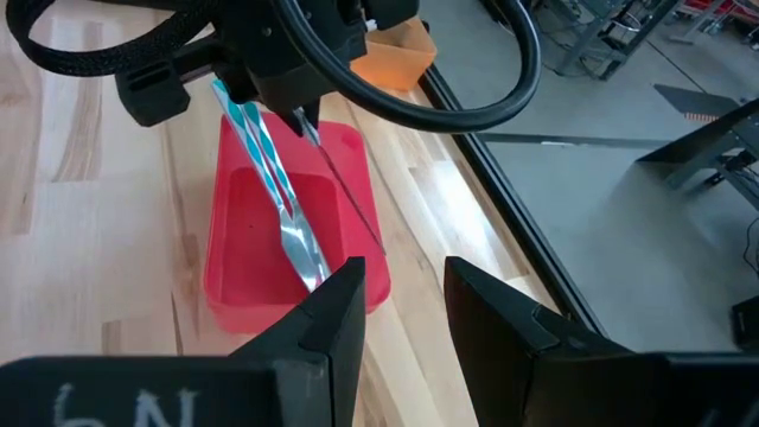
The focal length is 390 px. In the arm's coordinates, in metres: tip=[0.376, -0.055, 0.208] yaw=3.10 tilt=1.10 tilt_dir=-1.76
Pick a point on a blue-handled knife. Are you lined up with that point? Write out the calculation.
Blue-handled knife: at (351, 204)
Where the gripper would land if it went straight down: below the picture
Gap right in the picture ≈ 0.018 m
Gap up in the picture ≈ 0.193 m
Picture right, in the arm's axes = (cos(yaw), sin(yaw)) = (cos(3.10), sin(3.10)) = (-0.999, 0.042)
Picture up, in the arm's axes = (-sin(yaw), cos(yaw)) = (-0.042, -0.999)
Move = gap right * picture right + gap up * picture up = 0.018 * (-0.999, 0.042) + 0.193 * (-0.042, -0.999) = (-0.026, -0.192) m
New position = tip + move = (0.376, -0.055) + (-0.026, -0.192) = (0.350, -0.247) m
Distance to move = sqrt((-0.026)^2 + (-0.192)^2) = 0.194 m
Lined up (within 0.02 m)? 0.194 >= 0.02, so no
